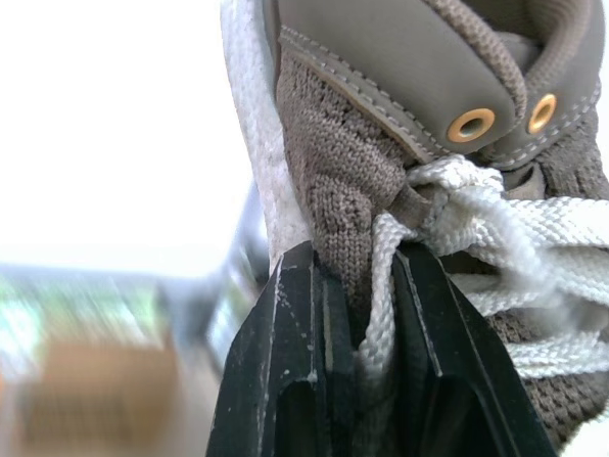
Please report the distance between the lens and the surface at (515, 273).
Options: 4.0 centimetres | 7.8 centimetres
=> 7.8 centimetres
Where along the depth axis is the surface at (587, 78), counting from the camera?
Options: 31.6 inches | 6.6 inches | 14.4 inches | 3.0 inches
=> 3.0 inches
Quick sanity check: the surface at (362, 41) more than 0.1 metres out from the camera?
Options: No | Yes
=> No
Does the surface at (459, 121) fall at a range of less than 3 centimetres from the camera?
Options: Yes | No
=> No
